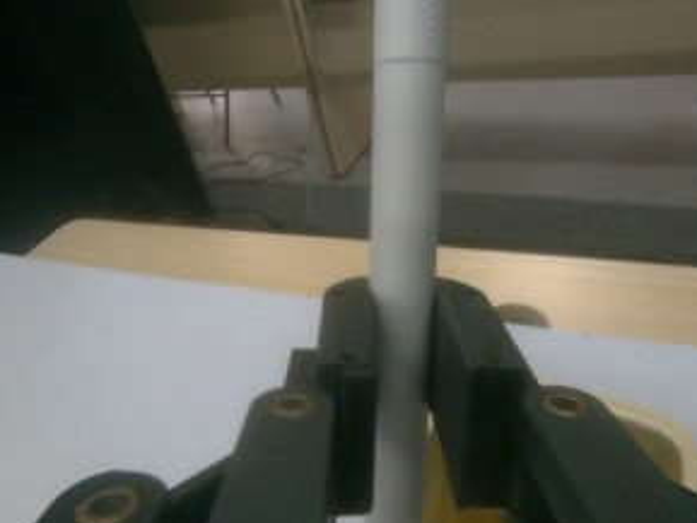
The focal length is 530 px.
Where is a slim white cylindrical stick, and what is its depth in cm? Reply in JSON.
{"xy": [413, 66], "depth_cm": 8.0}
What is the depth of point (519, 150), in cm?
177.4
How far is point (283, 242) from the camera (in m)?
0.508
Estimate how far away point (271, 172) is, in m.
1.995
